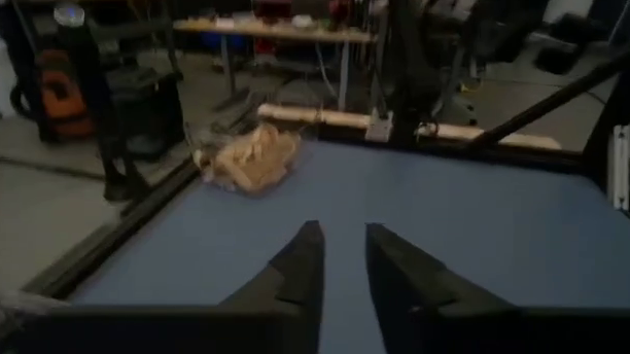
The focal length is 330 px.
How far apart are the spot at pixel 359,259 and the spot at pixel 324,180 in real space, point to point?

0.21 m.

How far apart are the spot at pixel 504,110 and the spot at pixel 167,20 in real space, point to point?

3.39 m.

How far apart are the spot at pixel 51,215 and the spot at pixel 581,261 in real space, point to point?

2.30 m.

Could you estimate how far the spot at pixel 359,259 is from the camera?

0.45 m.

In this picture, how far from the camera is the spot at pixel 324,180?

0.62 m.

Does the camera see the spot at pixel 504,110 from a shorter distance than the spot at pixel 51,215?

No.

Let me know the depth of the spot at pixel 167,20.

3.41 m.

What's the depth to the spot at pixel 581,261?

0.45 m.

